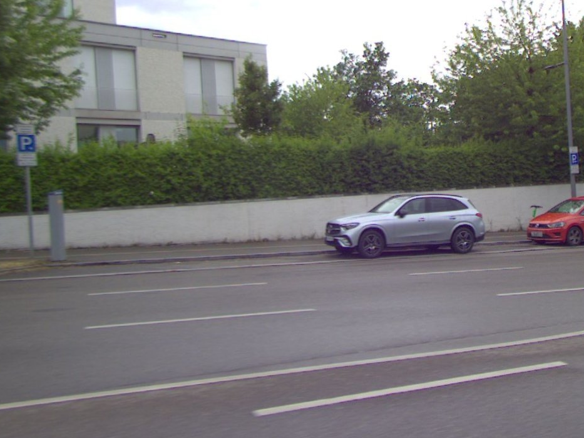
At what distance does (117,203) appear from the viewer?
20656mm

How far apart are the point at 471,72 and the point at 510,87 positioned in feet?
9.22

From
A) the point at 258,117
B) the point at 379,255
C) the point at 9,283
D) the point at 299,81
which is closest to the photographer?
the point at 9,283

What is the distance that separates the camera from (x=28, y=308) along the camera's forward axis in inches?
347

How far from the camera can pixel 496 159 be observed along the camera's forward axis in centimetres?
2559

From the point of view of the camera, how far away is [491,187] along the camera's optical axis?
83.5 feet

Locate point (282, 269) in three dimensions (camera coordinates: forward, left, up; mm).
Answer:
(13233, 171, -1013)

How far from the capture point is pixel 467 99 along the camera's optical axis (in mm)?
27829

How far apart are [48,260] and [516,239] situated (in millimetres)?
13657

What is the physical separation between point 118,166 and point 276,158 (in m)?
5.25

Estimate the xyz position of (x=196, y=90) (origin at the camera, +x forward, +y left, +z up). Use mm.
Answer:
(33058, 4881, 6438)

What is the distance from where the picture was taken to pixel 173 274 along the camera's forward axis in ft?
41.8

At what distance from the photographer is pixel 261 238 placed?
21646 millimetres

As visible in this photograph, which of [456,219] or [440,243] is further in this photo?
[440,243]

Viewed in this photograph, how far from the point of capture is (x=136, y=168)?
2091 cm

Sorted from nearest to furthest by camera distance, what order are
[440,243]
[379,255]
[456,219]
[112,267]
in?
[112,267] → [379,255] → [456,219] → [440,243]

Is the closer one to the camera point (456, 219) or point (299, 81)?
point (456, 219)

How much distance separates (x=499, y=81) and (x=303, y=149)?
9205mm

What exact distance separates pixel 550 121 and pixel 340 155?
33.9ft

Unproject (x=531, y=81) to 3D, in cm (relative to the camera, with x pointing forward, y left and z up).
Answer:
(2616, -1066, 592)

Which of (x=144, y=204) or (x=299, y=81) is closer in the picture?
(x=144, y=204)

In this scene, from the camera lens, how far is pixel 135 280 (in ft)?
39.4

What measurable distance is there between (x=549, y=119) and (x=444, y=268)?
1662cm
